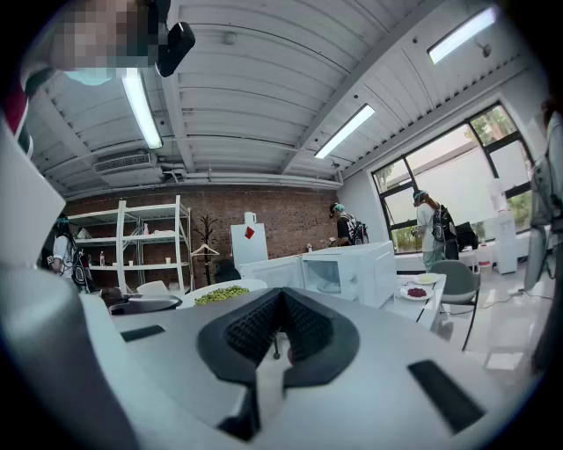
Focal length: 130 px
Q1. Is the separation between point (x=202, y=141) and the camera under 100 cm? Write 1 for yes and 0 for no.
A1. 0

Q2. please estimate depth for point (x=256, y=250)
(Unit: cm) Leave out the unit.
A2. 181.0

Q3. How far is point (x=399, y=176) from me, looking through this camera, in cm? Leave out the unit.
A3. 205.6

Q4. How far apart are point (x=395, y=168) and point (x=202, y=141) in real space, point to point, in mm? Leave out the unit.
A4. 3598

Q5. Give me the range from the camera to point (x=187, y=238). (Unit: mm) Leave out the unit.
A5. 1963

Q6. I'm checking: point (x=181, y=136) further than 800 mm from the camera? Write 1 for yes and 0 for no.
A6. 1

